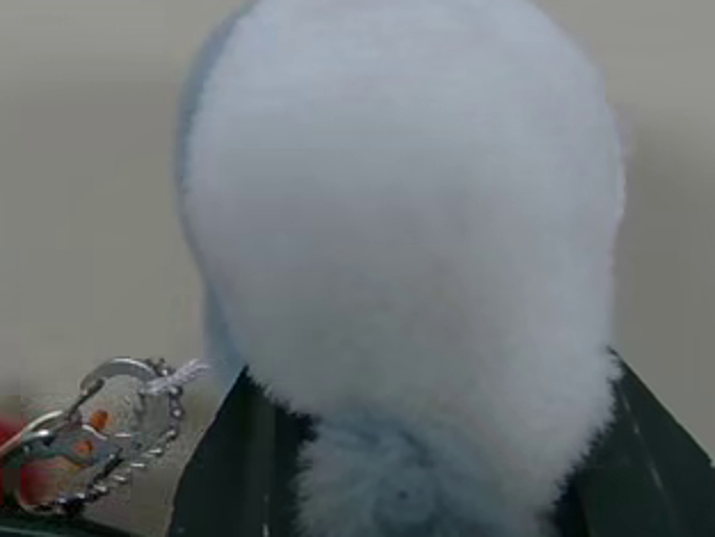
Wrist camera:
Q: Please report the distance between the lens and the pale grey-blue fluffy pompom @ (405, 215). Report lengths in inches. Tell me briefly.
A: The pale grey-blue fluffy pompom @ (405, 215) has a depth from the camera of 2.5 in.
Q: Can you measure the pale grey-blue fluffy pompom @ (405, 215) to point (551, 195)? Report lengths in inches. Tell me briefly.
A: Straight-line distance, the pale grey-blue fluffy pompom @ (405, 215) to point (551, 195): 0.4 in.
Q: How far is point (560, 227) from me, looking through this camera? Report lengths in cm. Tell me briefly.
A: Point (560, 227) lies at roughly 6.6 cm from the camera.
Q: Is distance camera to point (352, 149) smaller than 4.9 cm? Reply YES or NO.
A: NO
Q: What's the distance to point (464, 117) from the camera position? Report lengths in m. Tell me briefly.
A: In camera coordinates, point (464, 117) has a depth of 0.065 m.
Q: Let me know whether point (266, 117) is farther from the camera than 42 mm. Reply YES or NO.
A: YES
